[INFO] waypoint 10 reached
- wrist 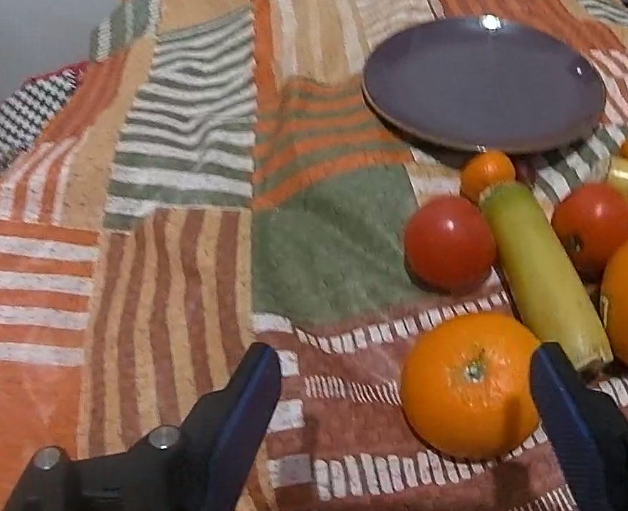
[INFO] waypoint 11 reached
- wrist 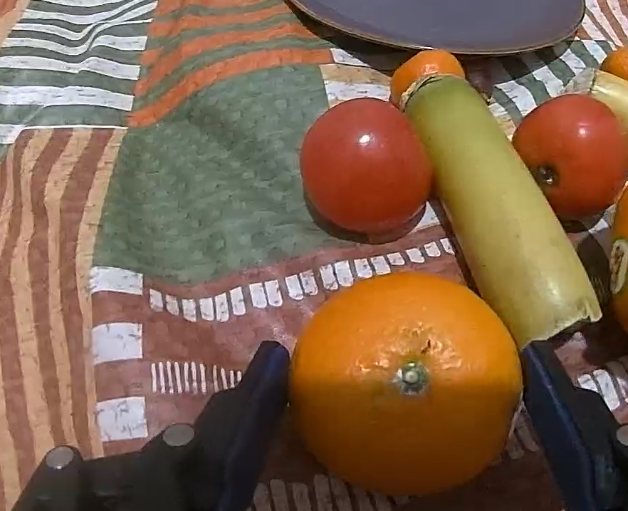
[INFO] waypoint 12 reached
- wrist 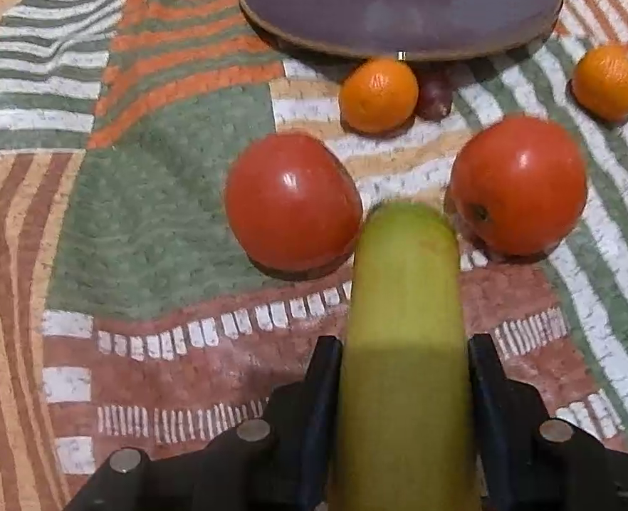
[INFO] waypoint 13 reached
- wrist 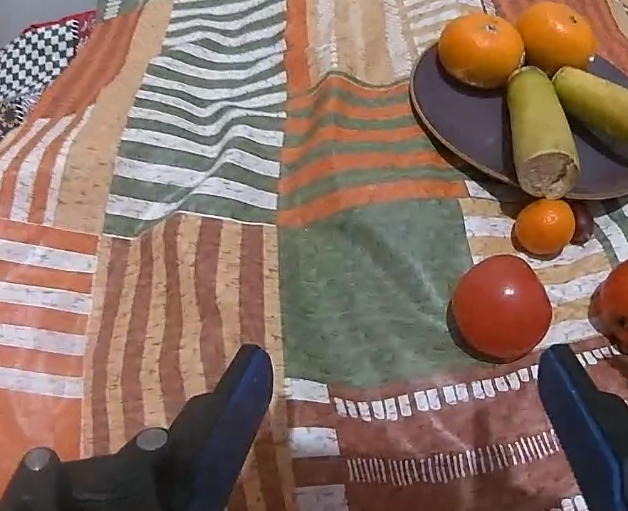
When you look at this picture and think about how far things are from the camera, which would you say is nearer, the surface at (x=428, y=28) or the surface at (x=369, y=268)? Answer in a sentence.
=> Of the surface at (x=428, y=28) and the surface at (x=369, y=268), nearest the camera position is the surface at (x=369, y=268).
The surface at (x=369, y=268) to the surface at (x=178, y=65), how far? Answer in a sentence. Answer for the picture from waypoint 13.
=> The estimated distance from the surface at (x=178, y=65) to the surface at (x=369, y=268) is 24.0 centimetres.
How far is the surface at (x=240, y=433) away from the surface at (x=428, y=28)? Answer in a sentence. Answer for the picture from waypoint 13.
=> The distance from the surface at (x=240, y=433) to the surface at (x=428, y=28) is 35.3 centimetres.
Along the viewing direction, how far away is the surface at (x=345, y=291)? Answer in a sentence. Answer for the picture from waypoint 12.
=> Measured from the camera, the surface at (x=345, y=291) is 15.1 centimetres away.
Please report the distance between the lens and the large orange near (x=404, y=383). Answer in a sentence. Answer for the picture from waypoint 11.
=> The camera is separated from the large orange near (x=404, y=383) by 9.4 centimetres.
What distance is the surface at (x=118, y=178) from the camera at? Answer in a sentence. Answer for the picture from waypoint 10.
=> Measured from the camera, the surface at (x=118, y=178) is 29.9 centimetres away.
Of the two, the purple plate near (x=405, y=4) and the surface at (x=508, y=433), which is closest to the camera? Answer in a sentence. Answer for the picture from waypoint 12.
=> Between the purple plate near (x=405, y=4) and the surface at (x=508, y=433), the lens is nearest to the surface at (x=508, y=433).
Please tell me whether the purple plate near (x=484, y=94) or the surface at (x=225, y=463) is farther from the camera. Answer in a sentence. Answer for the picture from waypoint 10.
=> As for the purple plate near (x=484, y=94) and the surface at (x=225, y=463), the farther away is the purple plate near (x=484, y=94).
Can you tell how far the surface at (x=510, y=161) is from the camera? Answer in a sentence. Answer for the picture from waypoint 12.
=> The distance from the camera to the surface at (x=510, y=161) comes out to 12.6 centimetres.
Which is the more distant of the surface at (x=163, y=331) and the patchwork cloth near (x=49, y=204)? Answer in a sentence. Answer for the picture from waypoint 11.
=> Of the surface at (x=163, y=331) and the patchwork cloth near (x=49, y=204), the one with the larger depth is the patchwork cloth near (x=49, y=204).
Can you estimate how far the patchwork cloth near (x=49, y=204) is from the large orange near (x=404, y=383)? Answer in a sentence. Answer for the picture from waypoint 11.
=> A string stretched from the large orange near (x=404, y=383) to the patchwork cloth near (x=49, y=204) would measure 15.6 centimetres.
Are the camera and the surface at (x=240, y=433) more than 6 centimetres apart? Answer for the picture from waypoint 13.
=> Yes
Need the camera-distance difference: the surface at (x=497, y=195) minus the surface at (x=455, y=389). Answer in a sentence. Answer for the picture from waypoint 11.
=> The surface at (x=497, y=195) is farther from the camera than the surface at (x=455, y=389) by 3.7 centimetres.
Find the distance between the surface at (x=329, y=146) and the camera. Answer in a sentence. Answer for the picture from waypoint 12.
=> The distance from the camera to the surface at (x=329, y=146) is 18.0 centimetres.
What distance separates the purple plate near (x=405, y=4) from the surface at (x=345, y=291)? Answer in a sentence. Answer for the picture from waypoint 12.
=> The purple plate near (x=405, y=4) and the surface at (x=345, y=291) are 16.9 centimetres apart.
